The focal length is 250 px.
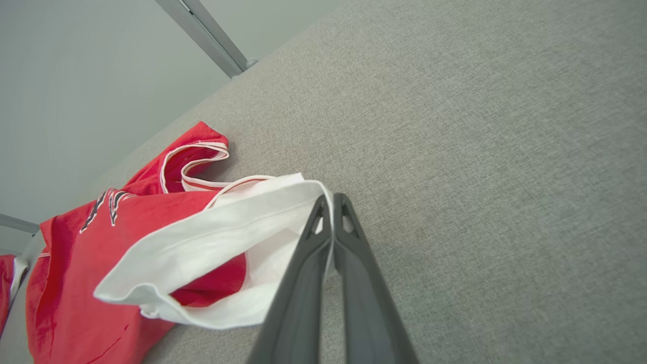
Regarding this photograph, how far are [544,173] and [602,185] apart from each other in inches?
0.99

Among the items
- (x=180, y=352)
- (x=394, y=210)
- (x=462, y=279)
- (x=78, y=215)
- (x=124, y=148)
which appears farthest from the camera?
(x=124, y=148)

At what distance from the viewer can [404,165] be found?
0.171 meters

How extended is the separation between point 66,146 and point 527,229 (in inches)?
38.56

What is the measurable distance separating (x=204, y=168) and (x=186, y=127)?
131 mm

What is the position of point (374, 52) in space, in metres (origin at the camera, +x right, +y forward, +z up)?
(0.050, 0.239, 0.124)

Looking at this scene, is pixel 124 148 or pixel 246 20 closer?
pixel 246 20

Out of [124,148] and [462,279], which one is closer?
[462,279]

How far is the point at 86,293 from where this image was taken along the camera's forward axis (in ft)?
0.682

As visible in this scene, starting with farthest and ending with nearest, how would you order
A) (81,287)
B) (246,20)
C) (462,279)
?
1. (246,20)
2. (81,287)
3. (462,279)

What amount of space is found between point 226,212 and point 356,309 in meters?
0.091

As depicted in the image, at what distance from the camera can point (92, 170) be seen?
2.413 feet

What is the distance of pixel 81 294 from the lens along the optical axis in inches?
8.30

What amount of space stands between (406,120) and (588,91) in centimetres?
10.8

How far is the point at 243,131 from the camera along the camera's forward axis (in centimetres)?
26.9

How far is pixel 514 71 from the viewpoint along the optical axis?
0.170 meters

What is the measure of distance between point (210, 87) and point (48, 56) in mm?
330

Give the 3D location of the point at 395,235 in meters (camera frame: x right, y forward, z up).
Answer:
(0.044, 0.153, -0.034)

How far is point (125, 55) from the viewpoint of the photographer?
0.543m

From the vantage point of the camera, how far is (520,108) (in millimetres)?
157

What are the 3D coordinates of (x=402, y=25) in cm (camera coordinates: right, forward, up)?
(7.8, 24.3, 15.4)

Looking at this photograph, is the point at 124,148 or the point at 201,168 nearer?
the point at 201,168

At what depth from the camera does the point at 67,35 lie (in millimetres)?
482
